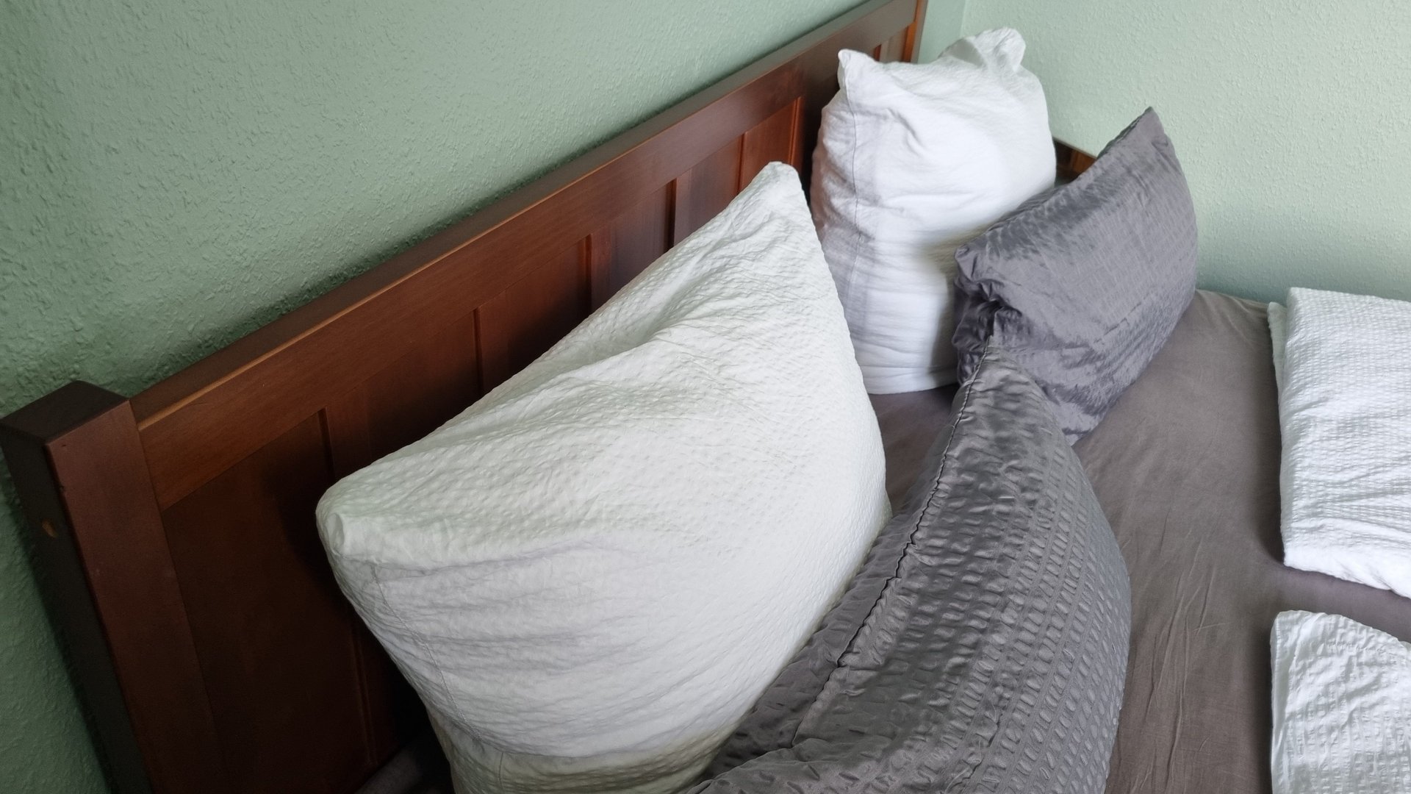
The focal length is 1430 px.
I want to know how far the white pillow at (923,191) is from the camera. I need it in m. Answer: Approx. 2.420 m
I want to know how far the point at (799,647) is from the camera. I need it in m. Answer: Approx. 1.718 m
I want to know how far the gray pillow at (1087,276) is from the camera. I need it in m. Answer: Approx. 2.348 m
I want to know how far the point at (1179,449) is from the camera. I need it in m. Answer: Approx. 2.478 m
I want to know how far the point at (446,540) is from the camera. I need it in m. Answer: Approx. 1.489 m
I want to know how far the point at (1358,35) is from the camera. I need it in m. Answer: Approx. 3.036 m
